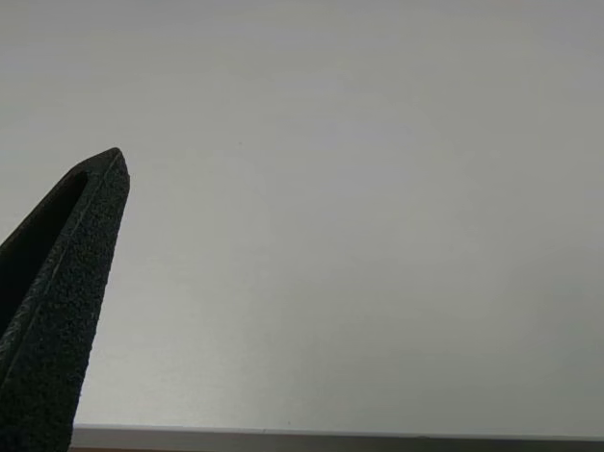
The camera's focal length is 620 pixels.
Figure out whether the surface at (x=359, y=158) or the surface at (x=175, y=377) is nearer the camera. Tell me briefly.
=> Should be the surface at (x=175, y=377).
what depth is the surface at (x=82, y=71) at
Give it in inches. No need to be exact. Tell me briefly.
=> Somewhere near 15 in.
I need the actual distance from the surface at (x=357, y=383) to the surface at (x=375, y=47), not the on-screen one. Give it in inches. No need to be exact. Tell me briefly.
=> I'd say 9 in.
